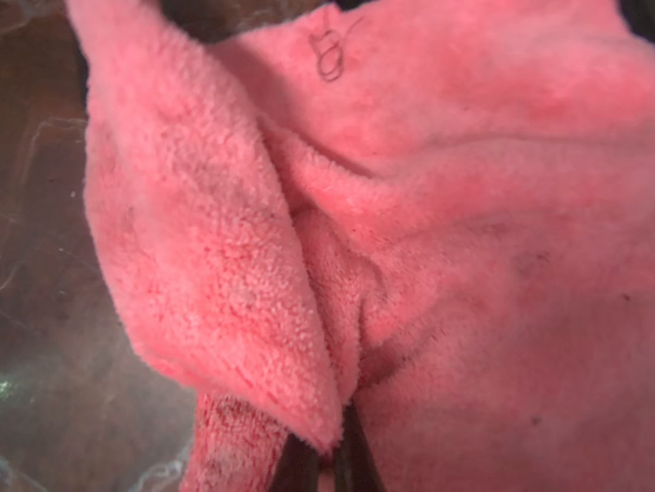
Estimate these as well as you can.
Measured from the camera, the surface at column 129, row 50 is 7.6 centimeters away.
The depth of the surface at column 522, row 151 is 9.4 centimeters.
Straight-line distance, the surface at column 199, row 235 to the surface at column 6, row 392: 12.1 centimeters.
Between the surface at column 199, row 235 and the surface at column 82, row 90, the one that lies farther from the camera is the surface at column 82, row 90.
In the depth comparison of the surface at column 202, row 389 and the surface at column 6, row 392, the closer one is the surface at column 202, row 389.
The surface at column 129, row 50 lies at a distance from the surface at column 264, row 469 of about 11.5 centimeters.
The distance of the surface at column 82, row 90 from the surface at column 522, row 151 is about 18.3 centimeters.
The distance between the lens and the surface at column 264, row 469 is 7.6 centimeters.
